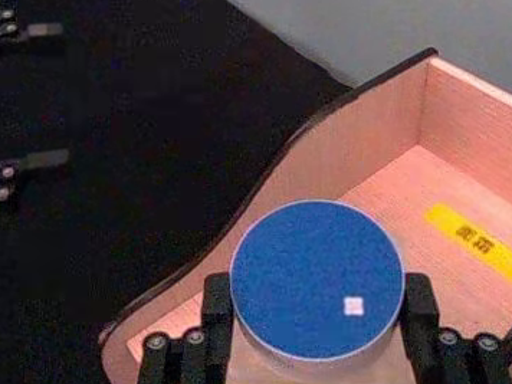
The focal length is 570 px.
[request] Width across the matt blue lid at (317, 279), please. A rough figure will do.
[reply] approx. 0.05 meters
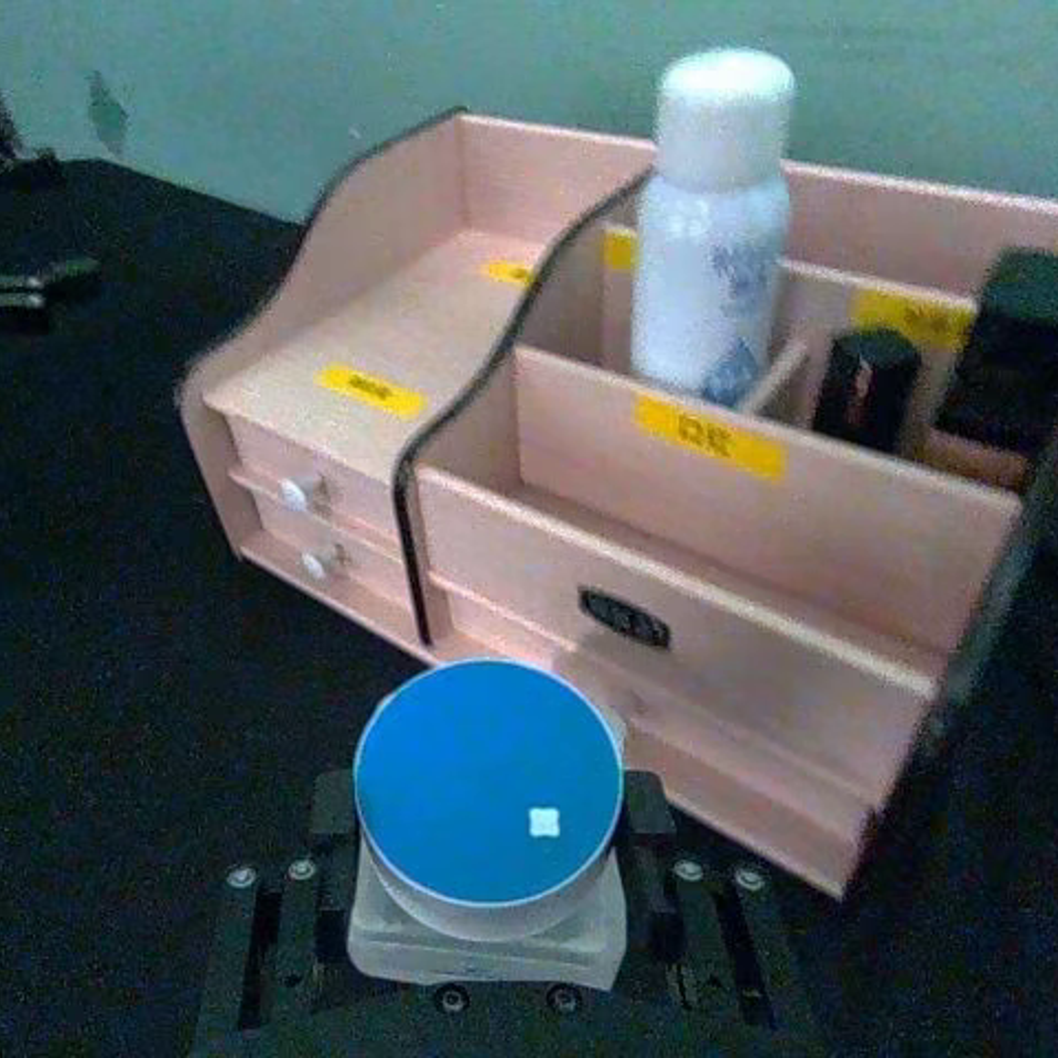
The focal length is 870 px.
[request] Width across the white bottle at (713, 219), please. A rough figure will do.
[reply] approx. 0.04 meters
